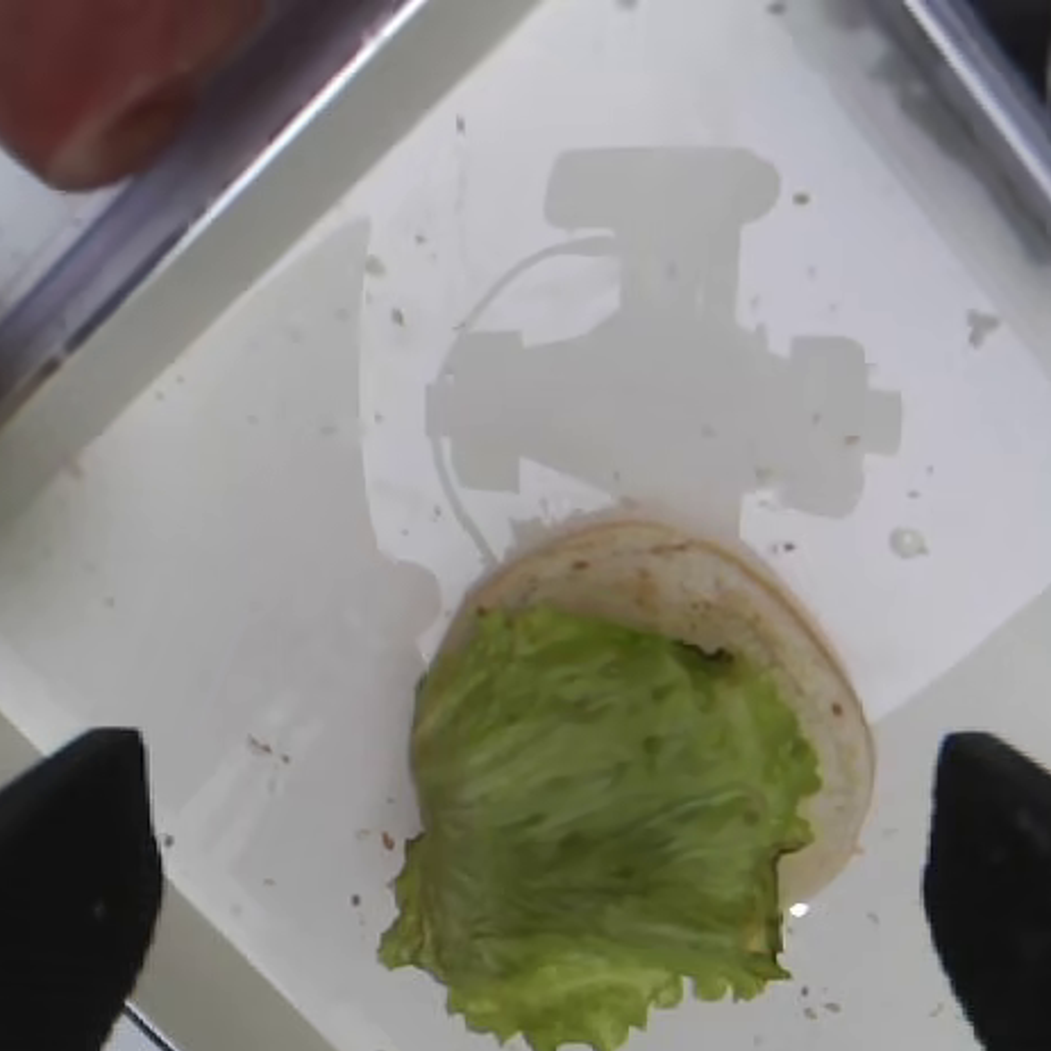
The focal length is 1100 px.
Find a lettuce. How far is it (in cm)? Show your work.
Pixel: (616, 777)
Opposite edges: (424, 814), (775, 873)
Span in pixels = √((775 − 424)² + (873 − 814)²) = 356 px
True span ≈ 6.4 cm
Distance from the camera = focal length × true span / span in pixels = 1100 × 6.4 / 356 = 19.8 cm
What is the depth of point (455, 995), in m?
0.21
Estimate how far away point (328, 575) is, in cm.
22.8
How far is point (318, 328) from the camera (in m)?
0.21
